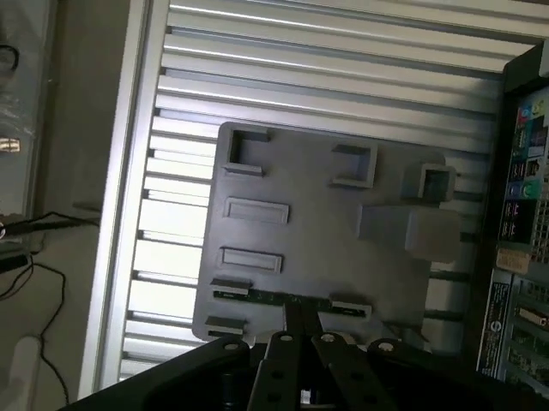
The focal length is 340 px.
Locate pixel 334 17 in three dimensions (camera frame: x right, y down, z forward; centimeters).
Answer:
(5.9, -18.6, 32.5)

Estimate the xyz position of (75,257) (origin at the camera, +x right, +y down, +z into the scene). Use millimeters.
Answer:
(-671, 163, 1135)

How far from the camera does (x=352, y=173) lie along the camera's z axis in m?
0.32

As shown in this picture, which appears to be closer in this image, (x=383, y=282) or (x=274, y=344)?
(x=274, y=344)

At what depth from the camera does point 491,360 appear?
30.5 centimetres

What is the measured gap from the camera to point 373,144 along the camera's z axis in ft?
0.92

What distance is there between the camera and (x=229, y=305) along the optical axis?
318mm

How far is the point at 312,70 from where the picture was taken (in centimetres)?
32.5

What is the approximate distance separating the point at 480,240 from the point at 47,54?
4.046 ft

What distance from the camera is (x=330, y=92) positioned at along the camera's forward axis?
0.33 meters

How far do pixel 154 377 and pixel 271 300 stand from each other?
0.22m

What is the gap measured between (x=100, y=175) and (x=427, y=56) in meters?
1.05

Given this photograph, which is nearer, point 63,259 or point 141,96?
point 141,96

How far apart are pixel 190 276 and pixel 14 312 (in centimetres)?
118.6

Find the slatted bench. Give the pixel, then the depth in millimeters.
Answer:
[343,51], 325 millimeters

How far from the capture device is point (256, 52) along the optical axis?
12.81 inches

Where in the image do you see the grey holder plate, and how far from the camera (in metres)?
(327, 248), 0.318 metres

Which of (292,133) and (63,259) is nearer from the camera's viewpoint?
(292,133)

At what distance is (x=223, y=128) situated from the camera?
0.32 m
